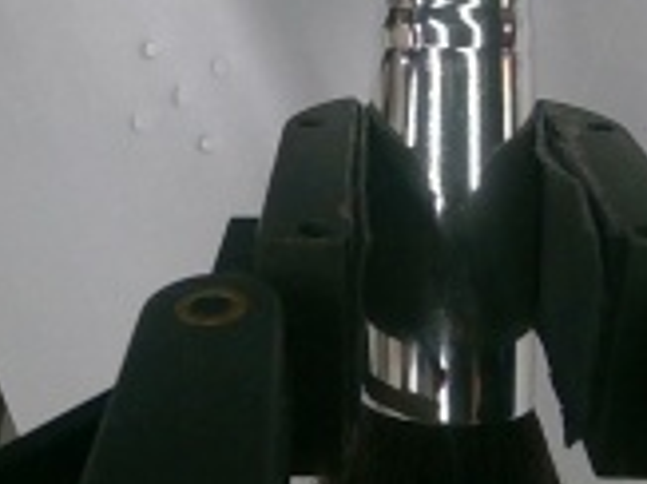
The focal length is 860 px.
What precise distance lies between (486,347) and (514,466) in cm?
1.2

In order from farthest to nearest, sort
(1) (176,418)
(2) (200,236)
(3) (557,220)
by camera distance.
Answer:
(2) (200,236) > (3) (557,220) > (1) (176,418)

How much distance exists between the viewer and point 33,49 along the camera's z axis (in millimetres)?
172

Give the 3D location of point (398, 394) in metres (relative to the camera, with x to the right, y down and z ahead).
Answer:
(0.008, 0.015, 0.085)

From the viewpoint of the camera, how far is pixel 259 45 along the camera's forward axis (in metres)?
0.16

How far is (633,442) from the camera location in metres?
0.07

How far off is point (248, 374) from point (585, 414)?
31 millimetres

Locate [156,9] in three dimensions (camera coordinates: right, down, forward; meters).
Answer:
(-0.032, -0.046, 0.168)

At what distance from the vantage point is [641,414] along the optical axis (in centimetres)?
7.1

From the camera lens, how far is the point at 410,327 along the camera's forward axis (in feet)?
0.28

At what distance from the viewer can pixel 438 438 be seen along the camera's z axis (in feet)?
0.27

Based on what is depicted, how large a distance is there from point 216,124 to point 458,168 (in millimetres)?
91

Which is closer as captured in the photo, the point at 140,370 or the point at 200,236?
the point at 140,370

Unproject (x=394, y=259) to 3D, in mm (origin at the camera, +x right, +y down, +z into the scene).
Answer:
(7, 2, 85)

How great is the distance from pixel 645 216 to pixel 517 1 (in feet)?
0.08

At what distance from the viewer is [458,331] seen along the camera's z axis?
83 millimetres

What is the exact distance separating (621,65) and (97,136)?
10.1 cm

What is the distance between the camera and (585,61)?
153 mm

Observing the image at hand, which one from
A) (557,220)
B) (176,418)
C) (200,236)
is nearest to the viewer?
(176,418)

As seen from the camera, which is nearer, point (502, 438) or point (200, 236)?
point (502, 438)

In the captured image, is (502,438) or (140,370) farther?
(502,438)

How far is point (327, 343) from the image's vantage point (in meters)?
0.07
